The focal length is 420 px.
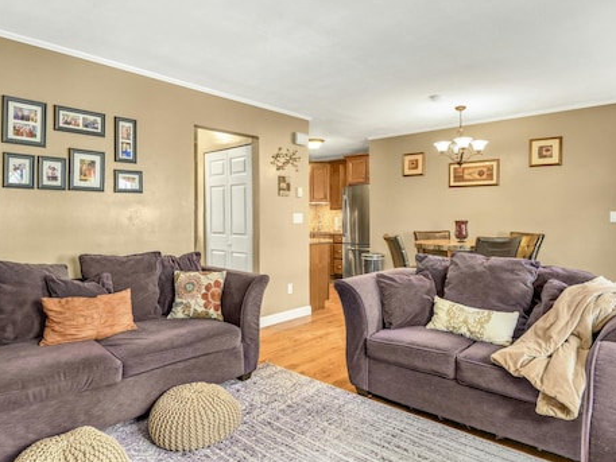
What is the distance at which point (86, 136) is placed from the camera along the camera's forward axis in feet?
10.6

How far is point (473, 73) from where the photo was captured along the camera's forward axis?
3.65 metres

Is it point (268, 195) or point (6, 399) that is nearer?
point (6, 399)

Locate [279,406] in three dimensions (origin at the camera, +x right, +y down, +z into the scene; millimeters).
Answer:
(-178, 1081, 2658)

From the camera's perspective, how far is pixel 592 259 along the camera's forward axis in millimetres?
4782

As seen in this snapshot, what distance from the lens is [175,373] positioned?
8.55 ft

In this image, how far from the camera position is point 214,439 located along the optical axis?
218 cm

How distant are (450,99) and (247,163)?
2.30 m

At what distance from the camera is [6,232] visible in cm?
283

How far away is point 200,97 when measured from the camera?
4010mm

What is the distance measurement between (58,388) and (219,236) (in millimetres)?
3195

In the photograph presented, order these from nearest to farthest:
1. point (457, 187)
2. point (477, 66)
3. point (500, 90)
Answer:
point (477, 66), point (500, 90), point (457, 187)

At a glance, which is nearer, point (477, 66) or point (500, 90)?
point (477, 66)

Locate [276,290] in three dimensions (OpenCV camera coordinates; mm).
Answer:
(-357, 671, 4839)

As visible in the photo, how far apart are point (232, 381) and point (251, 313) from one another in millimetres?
495

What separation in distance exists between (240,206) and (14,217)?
2.37 metres

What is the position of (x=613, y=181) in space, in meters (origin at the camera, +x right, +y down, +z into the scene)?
(3.27, -0.54, 4.59)

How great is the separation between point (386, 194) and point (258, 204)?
249 centimetres

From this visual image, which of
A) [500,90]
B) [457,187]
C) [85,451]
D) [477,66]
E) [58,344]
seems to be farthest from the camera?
[457,187]

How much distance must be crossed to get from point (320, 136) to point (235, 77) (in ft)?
9.39

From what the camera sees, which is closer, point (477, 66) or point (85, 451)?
point (85, 451)

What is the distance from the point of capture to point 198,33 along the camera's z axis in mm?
2778

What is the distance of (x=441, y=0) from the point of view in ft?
7.85
